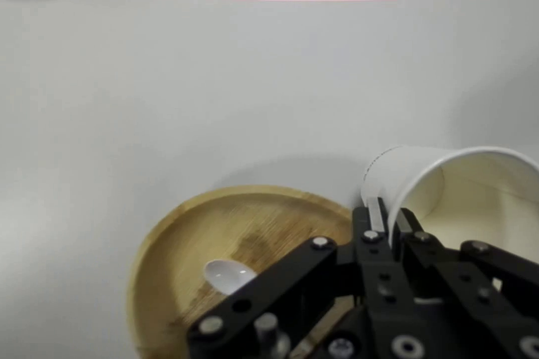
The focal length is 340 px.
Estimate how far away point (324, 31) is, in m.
0.247
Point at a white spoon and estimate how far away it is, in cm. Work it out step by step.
Pixel: (224, 275)
Opposite edges: (210, 284), (241, 262)
Apparent size = sqrt((241 - 210)^2 + (284 - 262)^2) = 38 px
Actual size ≈ 3.3 cm
Depth = focal length * actual size / apparent size = 340 * 3.3 / 38 = 29.5 cm
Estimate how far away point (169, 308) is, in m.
0.317
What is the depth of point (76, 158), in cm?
28.0
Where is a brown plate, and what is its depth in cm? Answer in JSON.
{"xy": [197, 212], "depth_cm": 27.9}
